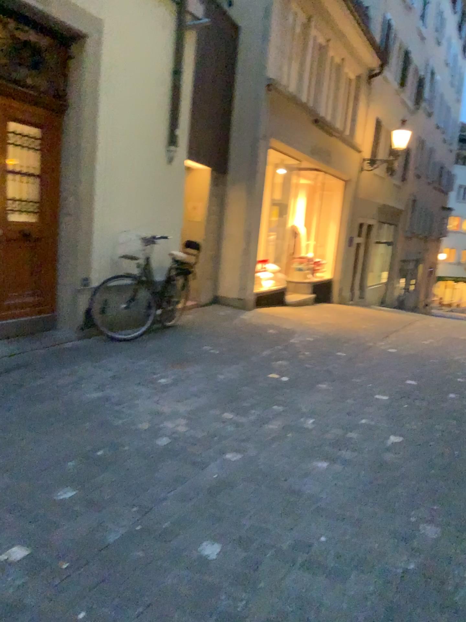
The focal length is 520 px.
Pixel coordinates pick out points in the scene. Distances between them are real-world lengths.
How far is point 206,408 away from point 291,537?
1575mm

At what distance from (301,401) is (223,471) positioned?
144cm

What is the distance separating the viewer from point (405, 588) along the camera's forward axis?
1.95m

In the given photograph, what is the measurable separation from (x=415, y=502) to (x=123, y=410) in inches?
74.2

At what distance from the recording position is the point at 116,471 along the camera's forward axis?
265 cm

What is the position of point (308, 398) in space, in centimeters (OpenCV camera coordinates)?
(61, 76, 414)

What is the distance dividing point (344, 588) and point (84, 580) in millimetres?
953

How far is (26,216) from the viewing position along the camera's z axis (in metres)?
4.79

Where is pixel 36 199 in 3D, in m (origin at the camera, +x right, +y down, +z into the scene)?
(-1.86, -0.99, 4.91)

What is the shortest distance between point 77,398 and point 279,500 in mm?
1708

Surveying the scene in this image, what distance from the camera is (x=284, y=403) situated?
3.98 m

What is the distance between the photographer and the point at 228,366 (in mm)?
4852

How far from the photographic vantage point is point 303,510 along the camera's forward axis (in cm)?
244

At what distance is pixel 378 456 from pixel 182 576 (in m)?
1.59

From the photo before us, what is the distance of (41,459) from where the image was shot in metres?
2.68

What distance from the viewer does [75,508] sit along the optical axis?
90.6 inches

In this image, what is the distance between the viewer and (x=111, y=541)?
2.10 meters

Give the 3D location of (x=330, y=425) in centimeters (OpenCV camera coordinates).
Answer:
(68, 84, 358)
